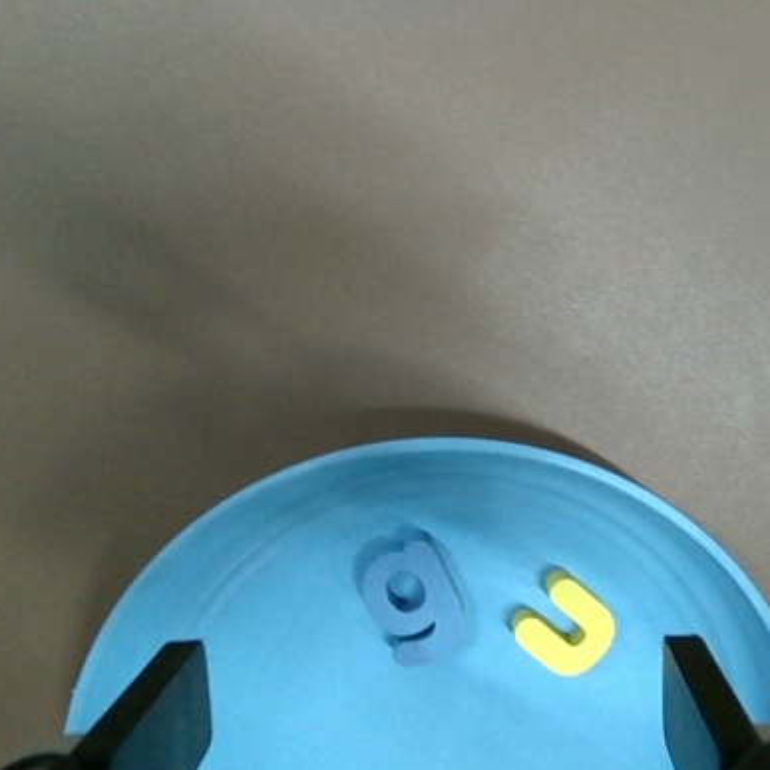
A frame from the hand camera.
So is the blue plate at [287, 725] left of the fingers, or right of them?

Left

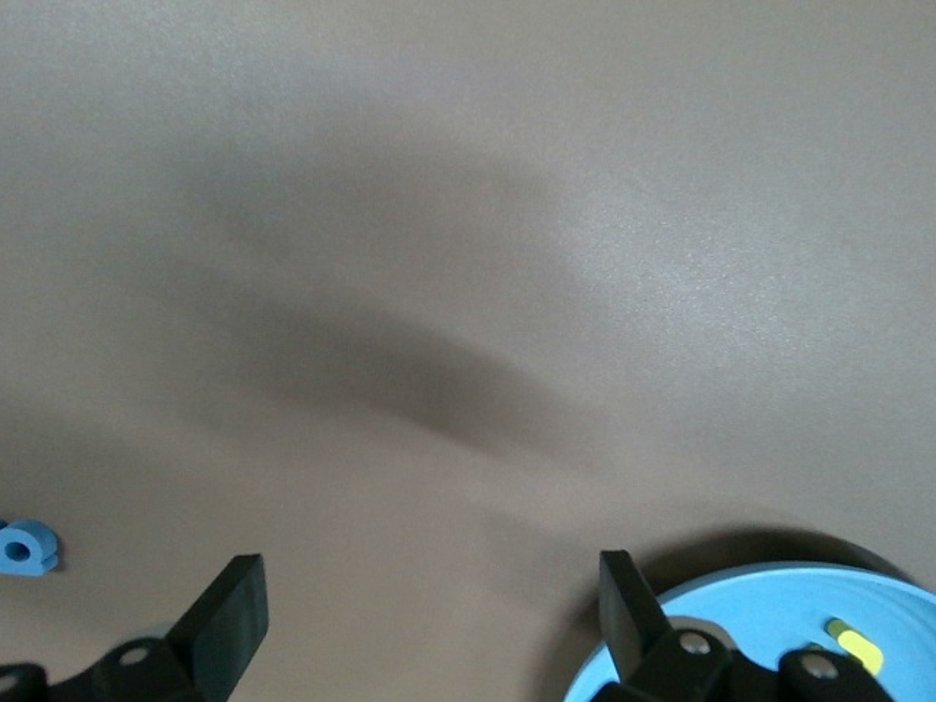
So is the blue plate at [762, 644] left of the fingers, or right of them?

Right

